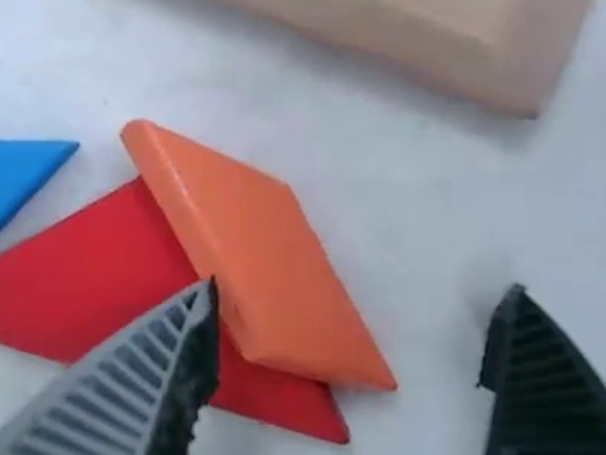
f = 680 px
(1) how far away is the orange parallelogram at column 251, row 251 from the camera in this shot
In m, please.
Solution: Approx. 0.128 metres.
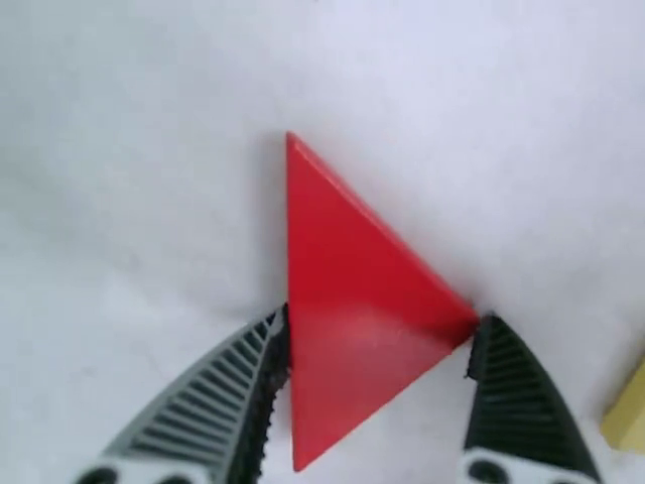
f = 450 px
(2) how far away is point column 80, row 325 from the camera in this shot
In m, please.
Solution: Approx. 0.125 metres.
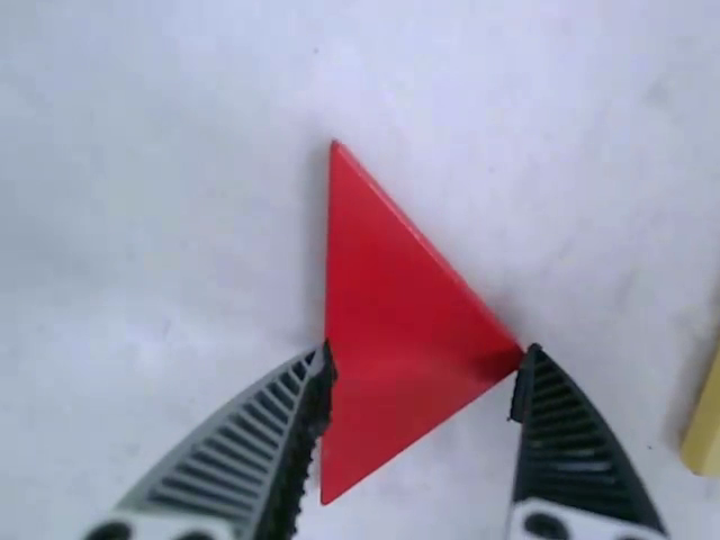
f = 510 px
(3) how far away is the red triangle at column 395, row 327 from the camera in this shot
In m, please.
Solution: Approx. 0.118 metres.
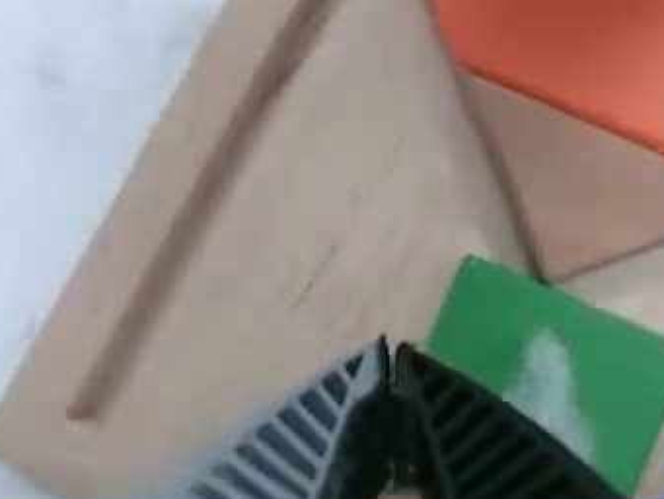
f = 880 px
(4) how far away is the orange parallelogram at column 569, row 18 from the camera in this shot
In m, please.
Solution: Approx. 0.124 metres.
